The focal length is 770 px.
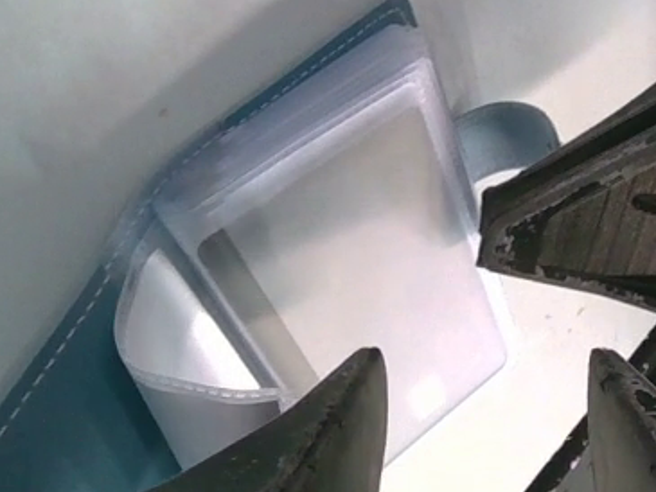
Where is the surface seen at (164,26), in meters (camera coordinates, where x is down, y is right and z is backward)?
(-0.040, -0.029, -0.153)

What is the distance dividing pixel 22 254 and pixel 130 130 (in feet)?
0.094

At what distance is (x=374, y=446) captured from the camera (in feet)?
0.417

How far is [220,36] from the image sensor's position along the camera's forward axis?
0.161 meters

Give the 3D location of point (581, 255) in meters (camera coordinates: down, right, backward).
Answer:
(0.002, 0.057, -0.167)

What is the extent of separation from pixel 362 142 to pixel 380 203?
0.050 ft

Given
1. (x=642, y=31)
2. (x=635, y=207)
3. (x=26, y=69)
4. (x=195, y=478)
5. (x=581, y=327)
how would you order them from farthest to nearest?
(x=581, y=327) → (x=642, y=31) → (x=635, y=207) → (x=26, y=69) → (x=195, y=478)

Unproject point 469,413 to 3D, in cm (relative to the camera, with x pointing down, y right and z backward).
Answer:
(5.7, 4.8, -25.6)

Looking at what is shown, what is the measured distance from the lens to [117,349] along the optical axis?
156 millimetres

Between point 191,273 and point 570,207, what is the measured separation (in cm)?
7.9

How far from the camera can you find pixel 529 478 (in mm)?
299

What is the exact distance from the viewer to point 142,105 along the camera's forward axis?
0.504ft

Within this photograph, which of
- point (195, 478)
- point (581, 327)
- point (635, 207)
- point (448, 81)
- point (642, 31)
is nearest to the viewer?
point (195, 478)

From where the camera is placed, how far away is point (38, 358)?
15.1 centimetres

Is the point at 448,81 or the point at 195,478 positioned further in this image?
the point at 448,81

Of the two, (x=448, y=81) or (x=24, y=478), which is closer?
(x=24, y=478)

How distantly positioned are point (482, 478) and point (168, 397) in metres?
0.157

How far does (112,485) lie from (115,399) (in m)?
0.019

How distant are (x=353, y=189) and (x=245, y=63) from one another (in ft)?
0.110

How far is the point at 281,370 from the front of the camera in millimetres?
171

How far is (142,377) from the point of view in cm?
15.5

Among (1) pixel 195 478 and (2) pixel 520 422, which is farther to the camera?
(2) pixel 520 422

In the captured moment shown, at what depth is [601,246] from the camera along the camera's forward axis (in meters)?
0.165
